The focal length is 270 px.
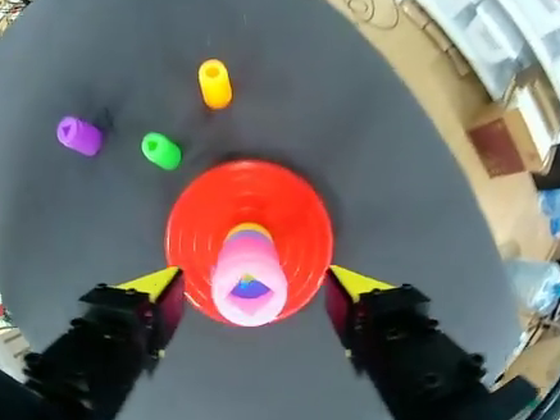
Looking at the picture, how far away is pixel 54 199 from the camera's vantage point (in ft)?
0.858

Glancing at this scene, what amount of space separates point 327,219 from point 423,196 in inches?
5.41

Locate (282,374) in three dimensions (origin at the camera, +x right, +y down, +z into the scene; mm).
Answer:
(6, 207, 294)

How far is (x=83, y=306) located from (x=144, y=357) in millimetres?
27

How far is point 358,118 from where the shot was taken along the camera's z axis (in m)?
0.300

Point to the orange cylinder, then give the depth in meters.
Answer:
(213, 82), 0.236 meters

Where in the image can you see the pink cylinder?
[247, 283]

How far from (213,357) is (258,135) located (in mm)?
268

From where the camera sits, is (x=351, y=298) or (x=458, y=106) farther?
(x=458, y=106)

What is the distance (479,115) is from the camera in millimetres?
1112

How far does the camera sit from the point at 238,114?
287 millimetres

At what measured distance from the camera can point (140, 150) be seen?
0.902ft

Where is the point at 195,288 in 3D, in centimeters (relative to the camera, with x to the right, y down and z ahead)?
(-8.6, 8.4, 26.6)

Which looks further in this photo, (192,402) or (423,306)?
(192,402)

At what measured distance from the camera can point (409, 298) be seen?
8.5 cm

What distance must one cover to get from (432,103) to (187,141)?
1.286 metres

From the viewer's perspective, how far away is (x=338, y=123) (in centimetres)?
29.8

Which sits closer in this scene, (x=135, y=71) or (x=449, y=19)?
(x=135, y=71)

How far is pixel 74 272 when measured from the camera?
266 mm
